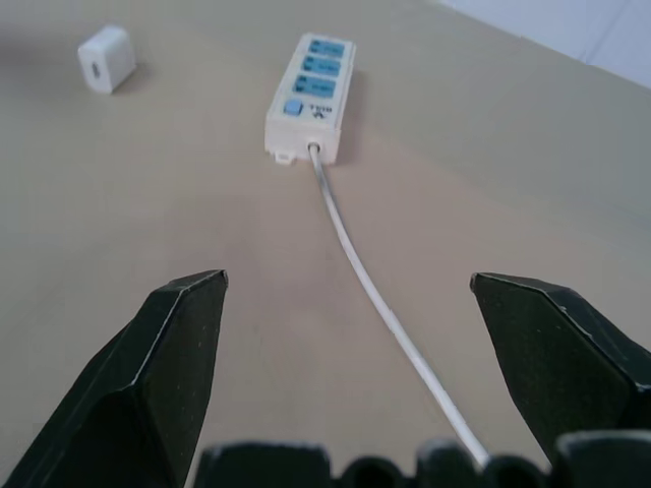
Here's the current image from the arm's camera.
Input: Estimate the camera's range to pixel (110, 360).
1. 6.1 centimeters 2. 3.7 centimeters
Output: 1.
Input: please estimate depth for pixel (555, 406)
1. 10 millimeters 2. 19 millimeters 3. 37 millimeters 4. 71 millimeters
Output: 4.
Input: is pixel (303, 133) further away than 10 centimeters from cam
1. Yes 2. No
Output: 1.
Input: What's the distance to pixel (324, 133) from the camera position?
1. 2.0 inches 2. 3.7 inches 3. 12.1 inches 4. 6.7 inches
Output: 3.
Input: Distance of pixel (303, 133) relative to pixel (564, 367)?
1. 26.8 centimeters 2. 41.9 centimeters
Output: 1.
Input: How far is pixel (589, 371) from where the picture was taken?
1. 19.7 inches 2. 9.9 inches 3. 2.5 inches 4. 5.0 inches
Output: 3.
